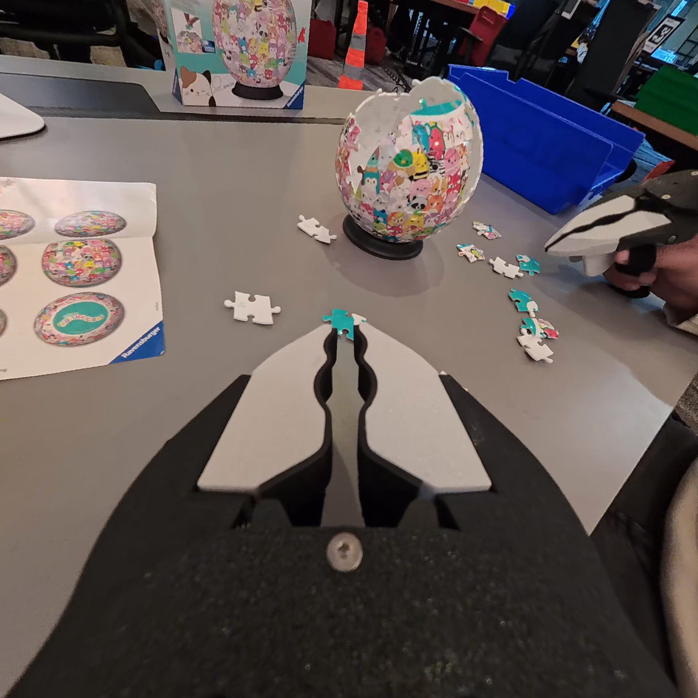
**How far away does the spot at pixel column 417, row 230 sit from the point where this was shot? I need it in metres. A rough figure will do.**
about 0.26 m

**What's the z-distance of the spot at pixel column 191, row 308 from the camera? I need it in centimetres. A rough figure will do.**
about 21 cm

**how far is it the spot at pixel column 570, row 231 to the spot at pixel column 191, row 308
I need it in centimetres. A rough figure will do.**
about 37 cm

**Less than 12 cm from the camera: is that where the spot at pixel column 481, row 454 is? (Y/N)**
Y

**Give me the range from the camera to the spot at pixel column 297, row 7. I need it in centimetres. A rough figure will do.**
about 40 cm

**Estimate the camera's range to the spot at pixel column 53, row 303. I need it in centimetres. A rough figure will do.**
about 19 cm

